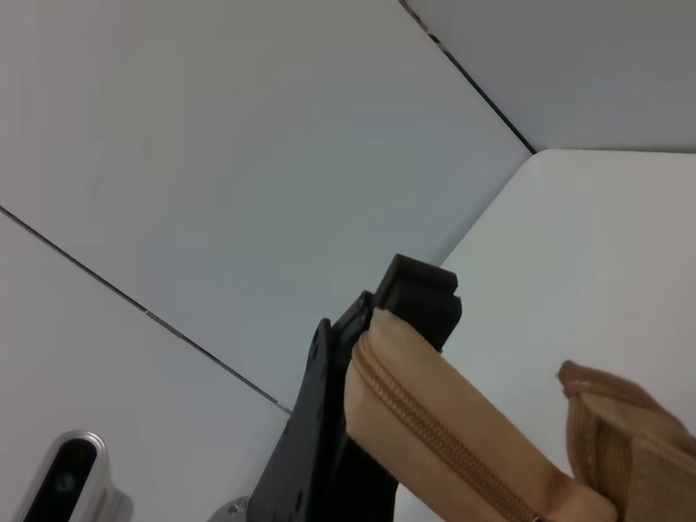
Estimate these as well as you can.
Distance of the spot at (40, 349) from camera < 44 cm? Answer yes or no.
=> No
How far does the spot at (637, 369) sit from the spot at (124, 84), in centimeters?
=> About 49.5 cm
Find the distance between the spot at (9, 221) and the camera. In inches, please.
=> About 24.0 in
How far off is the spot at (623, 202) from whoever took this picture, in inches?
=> About 22.2 in
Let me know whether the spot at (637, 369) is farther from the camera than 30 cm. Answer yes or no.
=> Yes
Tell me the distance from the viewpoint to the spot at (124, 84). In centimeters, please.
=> About 61.2 cm
